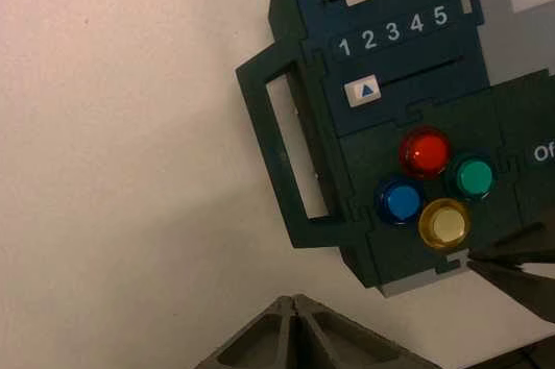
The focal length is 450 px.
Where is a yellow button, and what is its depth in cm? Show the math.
Pixel: (444, 223)
Opposite edges: (417, 225), (471, 225)
Size in the image = 471 − 417 = 54 px
Physical size ≈ 3.3 cm
Depth = focal length × physical size ÷ size in the image = 450 × 3.3 ÷ 54 = 27.5 cm
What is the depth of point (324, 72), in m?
0.27
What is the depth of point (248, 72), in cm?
27.0
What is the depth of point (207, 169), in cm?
35.7
